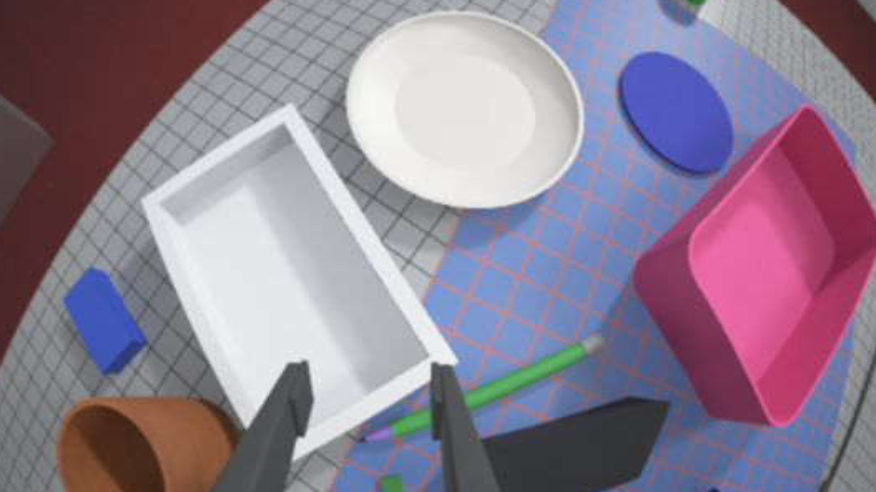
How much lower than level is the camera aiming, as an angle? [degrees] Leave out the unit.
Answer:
75
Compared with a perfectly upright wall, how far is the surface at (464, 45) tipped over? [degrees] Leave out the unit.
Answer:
69
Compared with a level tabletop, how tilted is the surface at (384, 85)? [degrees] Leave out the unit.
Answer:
22
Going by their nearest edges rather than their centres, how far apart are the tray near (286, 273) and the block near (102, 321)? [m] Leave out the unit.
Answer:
0.046
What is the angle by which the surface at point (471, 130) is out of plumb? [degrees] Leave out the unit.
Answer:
90
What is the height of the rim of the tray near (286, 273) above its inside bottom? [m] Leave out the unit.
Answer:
0.023
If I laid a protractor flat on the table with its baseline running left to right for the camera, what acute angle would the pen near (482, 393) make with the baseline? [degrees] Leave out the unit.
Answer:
22
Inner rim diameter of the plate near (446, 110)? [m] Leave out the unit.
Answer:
0.134
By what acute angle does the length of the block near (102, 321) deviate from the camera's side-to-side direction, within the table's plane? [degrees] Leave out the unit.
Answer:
45
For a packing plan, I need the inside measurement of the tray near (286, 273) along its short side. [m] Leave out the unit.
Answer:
0.081
